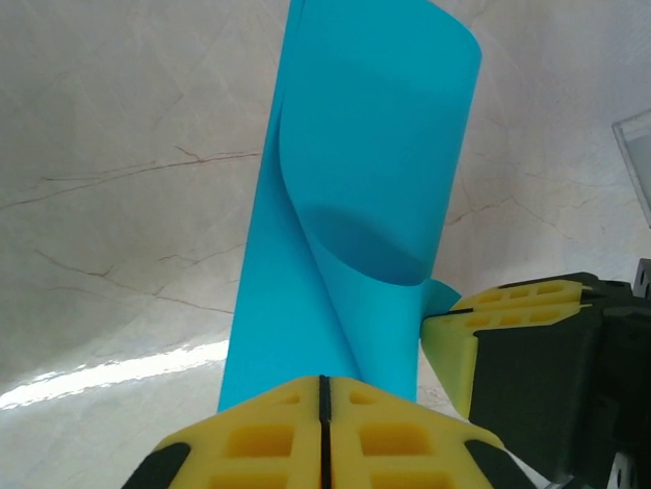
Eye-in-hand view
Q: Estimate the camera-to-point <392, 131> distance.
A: approx. 15.5 centimeters
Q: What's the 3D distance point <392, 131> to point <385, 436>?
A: approx. 11.5 centimeters
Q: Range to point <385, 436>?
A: approx. 7.1 centimeters
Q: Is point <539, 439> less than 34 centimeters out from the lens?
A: yes
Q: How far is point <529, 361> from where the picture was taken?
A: approx. 13.5 centimeters
